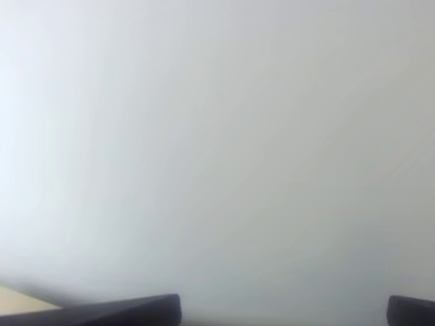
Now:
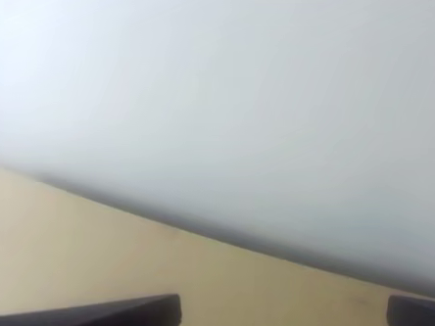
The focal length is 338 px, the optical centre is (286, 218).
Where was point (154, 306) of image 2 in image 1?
on the gripper
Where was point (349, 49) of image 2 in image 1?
[261, 159]
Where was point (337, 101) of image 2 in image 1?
[260, 205]
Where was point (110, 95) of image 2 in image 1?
[73, 215]
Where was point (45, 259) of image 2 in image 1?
out of view
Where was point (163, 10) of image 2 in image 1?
[105, 140]
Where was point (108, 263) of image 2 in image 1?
out of view
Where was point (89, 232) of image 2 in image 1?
out of view
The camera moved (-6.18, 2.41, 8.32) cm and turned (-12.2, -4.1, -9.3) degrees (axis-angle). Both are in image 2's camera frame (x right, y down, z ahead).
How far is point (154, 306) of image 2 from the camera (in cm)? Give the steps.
Same point in image 1: it moves with the camera, so can't triangulate
Estimated depth ≈ 8.7 cm
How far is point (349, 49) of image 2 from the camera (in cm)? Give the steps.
Same point in image 1: (261, 159)
Lens distortion: too large to triangulate
Estimated depth ≈ 39.9 cm
